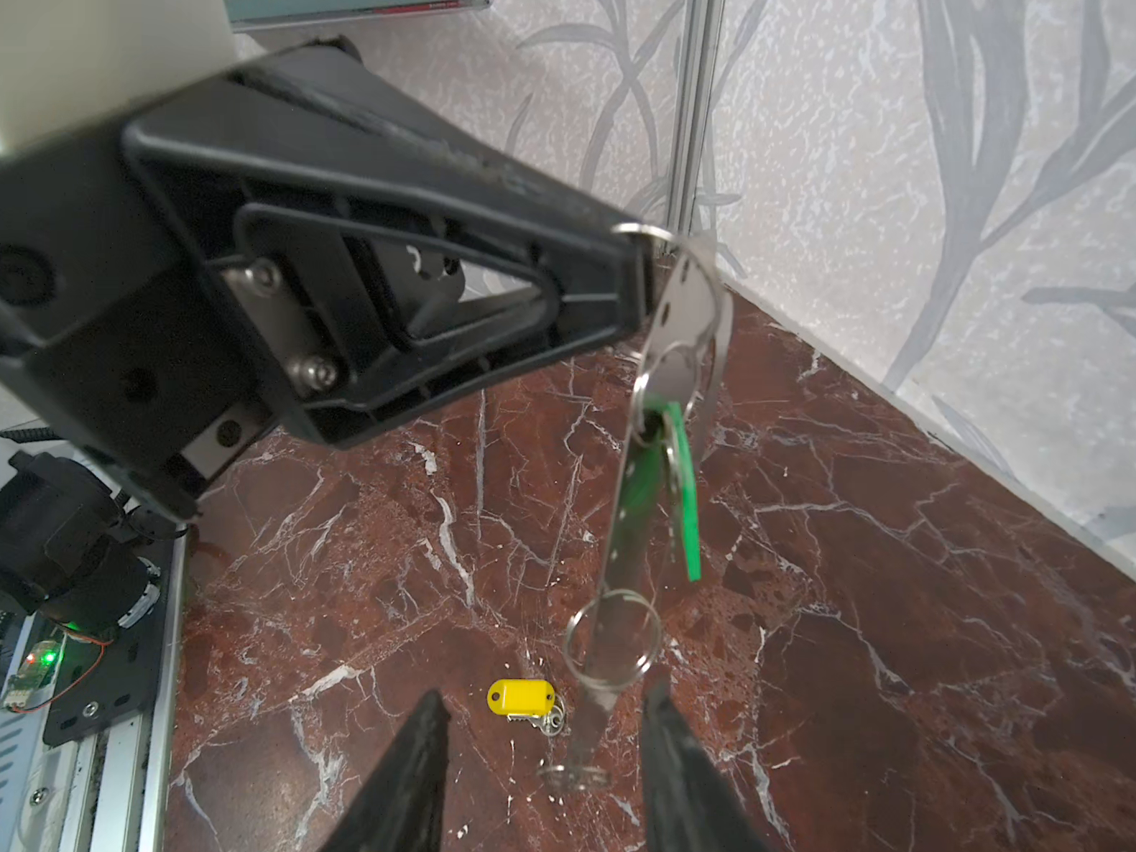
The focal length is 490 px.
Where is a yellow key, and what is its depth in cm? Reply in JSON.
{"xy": [524, 698], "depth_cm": 34.9}
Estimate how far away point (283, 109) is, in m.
0.08
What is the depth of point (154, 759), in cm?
34.4
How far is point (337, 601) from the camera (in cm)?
41.5
